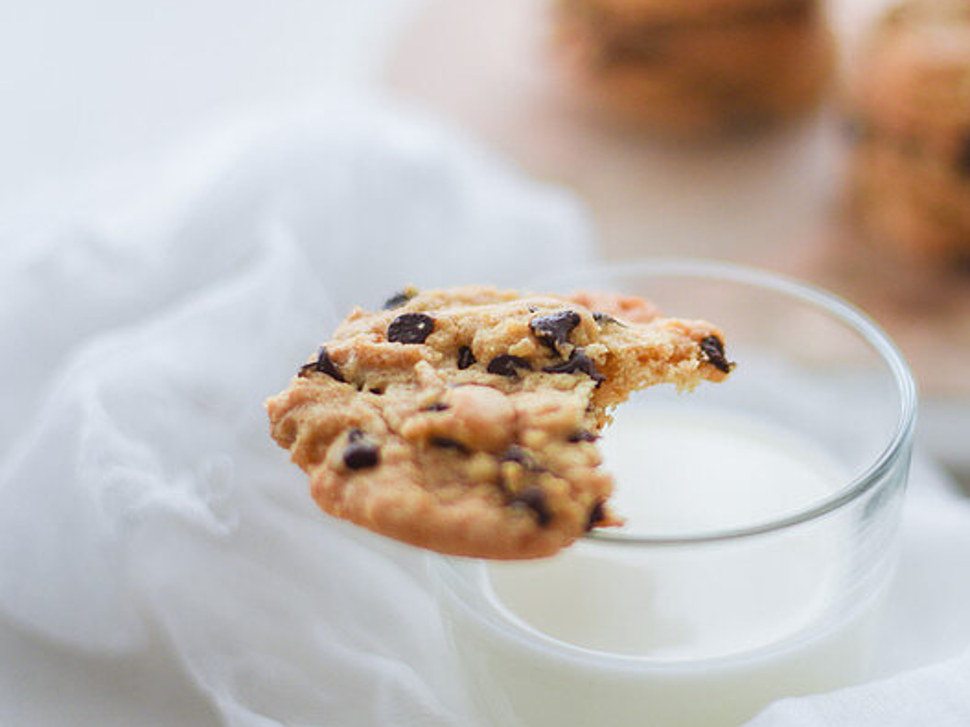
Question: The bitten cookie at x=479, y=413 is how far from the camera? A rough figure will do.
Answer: roughly 45 cm

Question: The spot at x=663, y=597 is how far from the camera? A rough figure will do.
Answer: roughly 49 cm

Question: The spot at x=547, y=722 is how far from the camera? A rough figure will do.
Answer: roughly 49 cm

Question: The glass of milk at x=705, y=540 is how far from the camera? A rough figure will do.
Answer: roughly 46 cm

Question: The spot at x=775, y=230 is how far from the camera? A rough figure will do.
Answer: roughly 66 cm

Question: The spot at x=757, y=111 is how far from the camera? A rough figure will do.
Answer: roughly 70 cm

